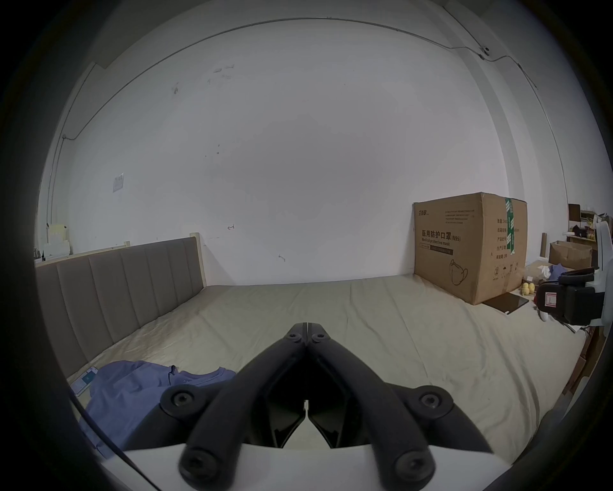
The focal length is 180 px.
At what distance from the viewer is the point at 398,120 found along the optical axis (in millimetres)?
1009

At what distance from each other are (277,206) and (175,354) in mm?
951

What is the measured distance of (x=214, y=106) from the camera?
101.5 centimetres

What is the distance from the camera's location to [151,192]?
109.3 cm

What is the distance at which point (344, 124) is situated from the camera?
1033 millimetres

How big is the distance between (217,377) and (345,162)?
1.234 meters

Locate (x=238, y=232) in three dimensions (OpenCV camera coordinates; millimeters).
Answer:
(-453, -91, 1137)

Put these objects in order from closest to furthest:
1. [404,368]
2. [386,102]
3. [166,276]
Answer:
[404,368], [166,276], [386,102]

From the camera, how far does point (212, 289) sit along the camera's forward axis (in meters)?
1.069

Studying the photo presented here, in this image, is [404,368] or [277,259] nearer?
[404,368]

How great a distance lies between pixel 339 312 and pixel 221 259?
868mm

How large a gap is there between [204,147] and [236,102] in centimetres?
42.5

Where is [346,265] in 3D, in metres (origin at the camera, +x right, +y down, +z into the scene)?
(0.258, 0.124, 1.151)

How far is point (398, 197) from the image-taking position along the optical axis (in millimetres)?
1097

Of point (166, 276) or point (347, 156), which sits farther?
point (347, 156)

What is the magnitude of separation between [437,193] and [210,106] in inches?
73.12

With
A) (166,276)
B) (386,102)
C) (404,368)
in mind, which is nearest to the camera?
(404,368)

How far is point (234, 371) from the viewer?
1.251ft

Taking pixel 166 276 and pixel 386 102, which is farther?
pixel 386 102

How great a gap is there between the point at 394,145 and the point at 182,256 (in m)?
1.555

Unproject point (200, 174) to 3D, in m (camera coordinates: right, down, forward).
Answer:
(-0.760, -0.514, 1.086)

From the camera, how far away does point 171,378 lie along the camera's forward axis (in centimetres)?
29.8

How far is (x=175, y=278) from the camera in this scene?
0.826m
